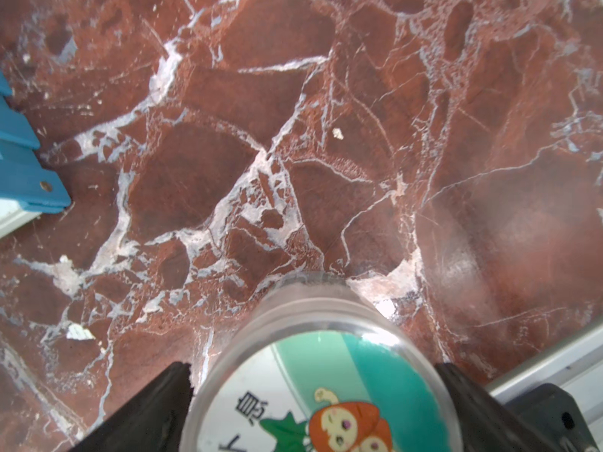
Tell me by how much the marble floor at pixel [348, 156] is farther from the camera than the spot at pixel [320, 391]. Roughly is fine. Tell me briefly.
Something like 4 in.
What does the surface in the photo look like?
Reddish-brown marble with pale veins
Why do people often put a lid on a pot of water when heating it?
To make it boil faster
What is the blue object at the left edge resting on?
The reddish-brown veined surface
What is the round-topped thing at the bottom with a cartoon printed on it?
It is a container with a white and green top showing a smiling orange cartoon character.
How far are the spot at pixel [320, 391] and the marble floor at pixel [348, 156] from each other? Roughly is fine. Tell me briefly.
About 5 in, straight-line.
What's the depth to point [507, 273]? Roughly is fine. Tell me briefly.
About 6 in from the camera.
